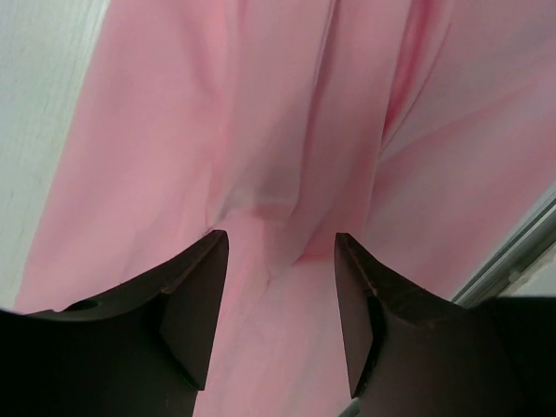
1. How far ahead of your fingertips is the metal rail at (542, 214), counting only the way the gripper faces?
44 mm
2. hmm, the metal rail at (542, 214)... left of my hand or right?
right
